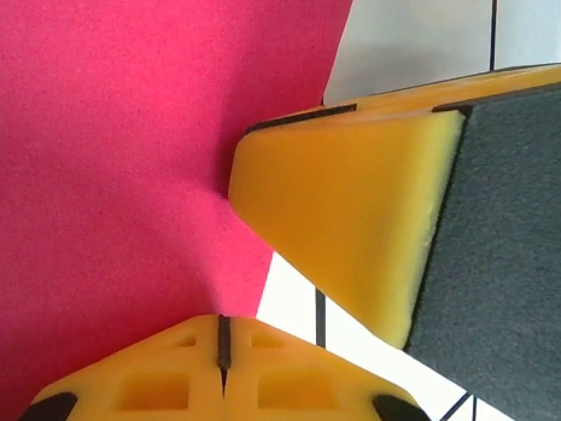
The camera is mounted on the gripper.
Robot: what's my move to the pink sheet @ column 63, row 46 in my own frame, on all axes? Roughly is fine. 2 cm left, 6 cm up, 0 cm forward
